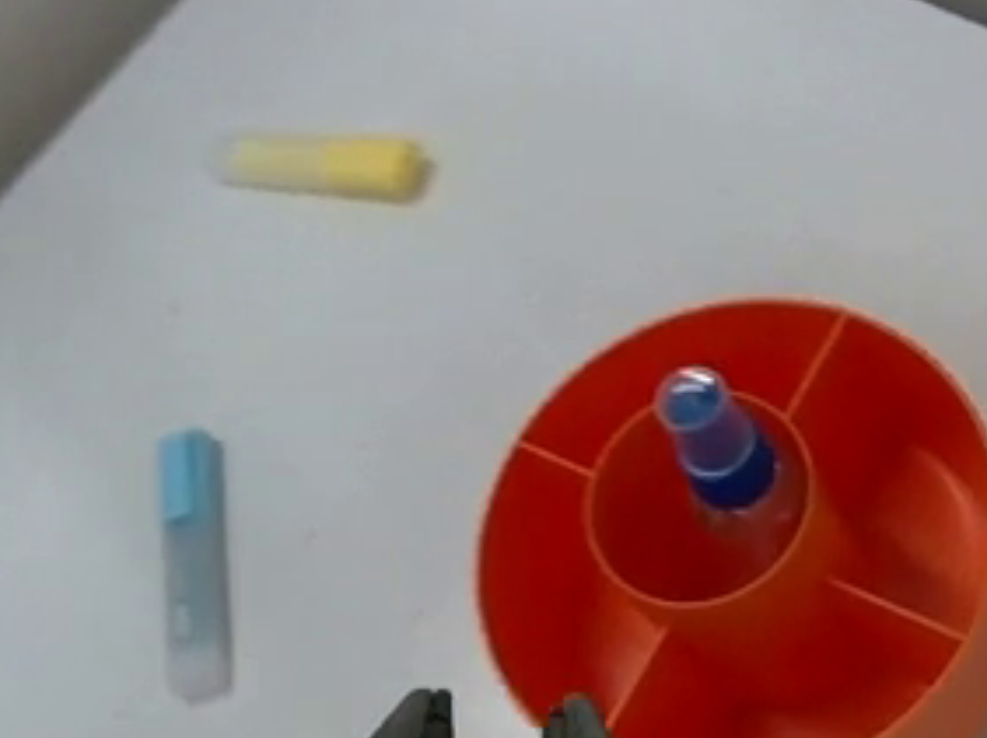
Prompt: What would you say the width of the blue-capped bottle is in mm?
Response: Best guess: 23 mm.

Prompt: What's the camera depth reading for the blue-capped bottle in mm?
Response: 343 mm or so.

